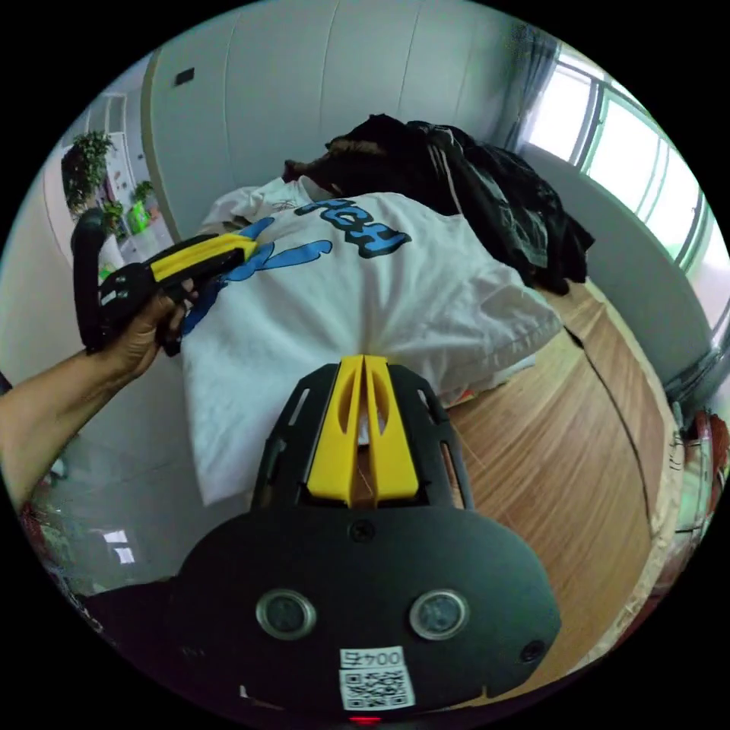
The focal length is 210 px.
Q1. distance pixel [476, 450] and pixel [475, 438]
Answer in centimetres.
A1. 1.9 centimetres or so.

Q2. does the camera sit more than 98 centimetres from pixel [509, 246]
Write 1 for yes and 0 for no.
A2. 0

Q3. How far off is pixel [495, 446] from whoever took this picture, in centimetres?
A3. I'd say 28.8 centimetres.

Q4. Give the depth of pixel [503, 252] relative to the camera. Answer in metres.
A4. The depth is 0.427 metres.

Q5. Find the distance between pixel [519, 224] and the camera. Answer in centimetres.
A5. Somewhere near 43.9 centimetres.

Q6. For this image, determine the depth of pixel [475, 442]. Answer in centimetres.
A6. Looks like 29.2 centimetres.

